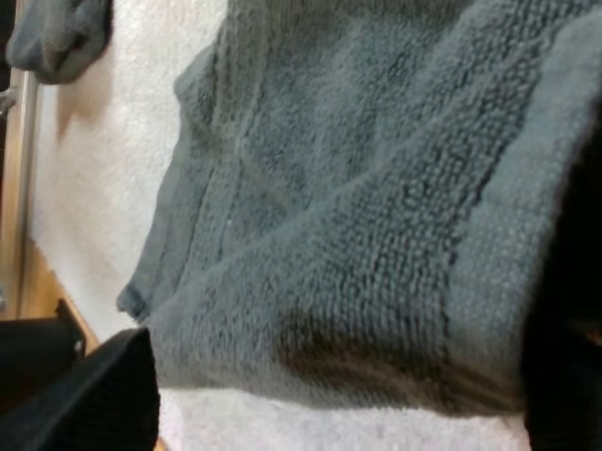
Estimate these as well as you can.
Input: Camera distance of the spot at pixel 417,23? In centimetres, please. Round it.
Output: 16 cm.
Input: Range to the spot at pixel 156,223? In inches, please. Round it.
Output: 13 in.
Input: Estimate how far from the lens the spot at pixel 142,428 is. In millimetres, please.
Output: 99 mm.
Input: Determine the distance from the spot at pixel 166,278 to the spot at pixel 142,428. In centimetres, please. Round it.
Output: 22 cm.
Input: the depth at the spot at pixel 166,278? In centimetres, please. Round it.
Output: 31 cm.
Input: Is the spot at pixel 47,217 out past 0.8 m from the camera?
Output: No.
